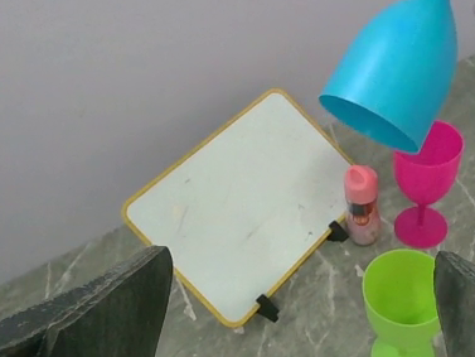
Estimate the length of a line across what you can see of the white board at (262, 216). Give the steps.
Physical span ~ 20.7 cm
Opposite edges: (197, 148), (303, 259)
Span in the image = sqrt((303 - 197)**2 + (259 - 148)**2) = 153 px
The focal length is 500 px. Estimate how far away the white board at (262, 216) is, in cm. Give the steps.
Depth = focal length * physical span / span in the image = 500 * 20.7 / 153 = 67.6 cm
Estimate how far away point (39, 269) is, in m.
0.748
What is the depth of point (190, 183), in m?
0.649
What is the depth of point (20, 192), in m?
0.666
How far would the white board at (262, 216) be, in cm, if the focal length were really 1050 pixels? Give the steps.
Depth = focal length * physical span / span in the image = 1050 * 20.7 / 153 = 142.1 cm
